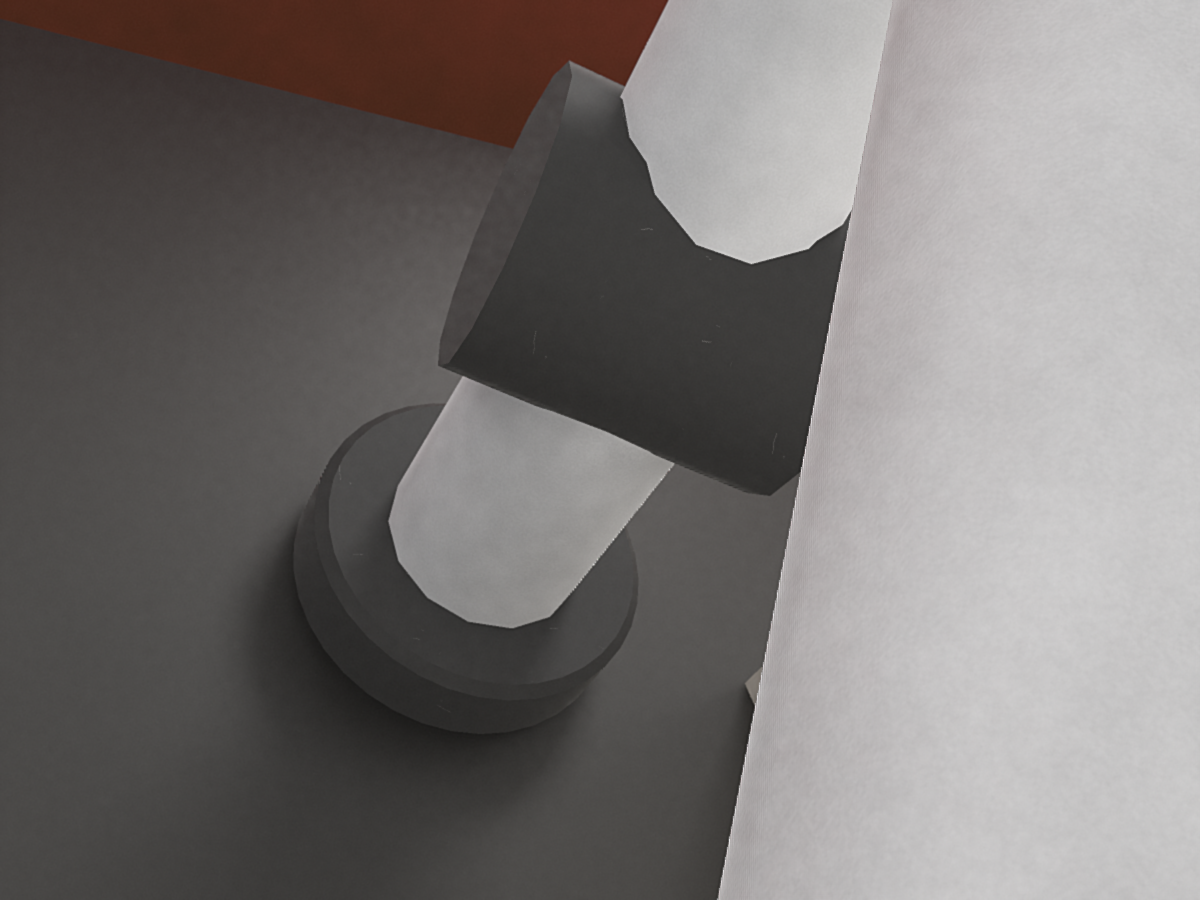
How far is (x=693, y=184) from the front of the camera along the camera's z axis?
0.442m

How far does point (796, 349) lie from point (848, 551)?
0.273 metres

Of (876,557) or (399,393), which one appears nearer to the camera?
(876,557)

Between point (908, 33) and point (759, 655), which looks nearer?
point (908, 33)

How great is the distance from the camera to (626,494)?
1.721 ft

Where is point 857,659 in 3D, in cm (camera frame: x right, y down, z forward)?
(2.8, 2.3, 17.7)

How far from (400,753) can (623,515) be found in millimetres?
121

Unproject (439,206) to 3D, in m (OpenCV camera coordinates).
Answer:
(-0.073, -0.111, 0.744)

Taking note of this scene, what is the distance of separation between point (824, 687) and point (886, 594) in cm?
1.2

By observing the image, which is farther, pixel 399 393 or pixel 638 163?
pixel 399 393

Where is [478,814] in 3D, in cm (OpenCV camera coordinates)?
(-4.3, 12.8, 57.5)

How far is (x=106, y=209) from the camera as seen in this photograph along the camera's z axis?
0.661m

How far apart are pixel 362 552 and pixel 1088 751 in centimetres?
43.6

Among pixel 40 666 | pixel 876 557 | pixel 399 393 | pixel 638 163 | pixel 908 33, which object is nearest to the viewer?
pixel 876 557

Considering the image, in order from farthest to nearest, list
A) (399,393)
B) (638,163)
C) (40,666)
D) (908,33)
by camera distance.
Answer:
(399,393)
(40,666)
(638,163)
(908,33)

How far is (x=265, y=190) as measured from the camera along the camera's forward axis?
2.310 feet

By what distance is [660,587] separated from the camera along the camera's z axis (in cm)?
67.0

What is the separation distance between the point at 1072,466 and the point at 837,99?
270mm

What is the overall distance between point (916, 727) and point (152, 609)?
443 mm

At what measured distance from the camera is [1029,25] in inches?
8.47

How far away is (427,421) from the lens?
24.47 inches

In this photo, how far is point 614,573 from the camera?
61.7 cm

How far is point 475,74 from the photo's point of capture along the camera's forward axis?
103.4cm
